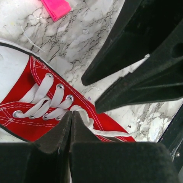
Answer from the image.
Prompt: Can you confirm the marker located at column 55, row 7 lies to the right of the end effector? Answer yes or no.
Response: No.

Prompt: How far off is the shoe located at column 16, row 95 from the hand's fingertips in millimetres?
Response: 59 millimeters.

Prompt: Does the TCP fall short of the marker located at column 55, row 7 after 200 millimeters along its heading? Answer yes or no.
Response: No.

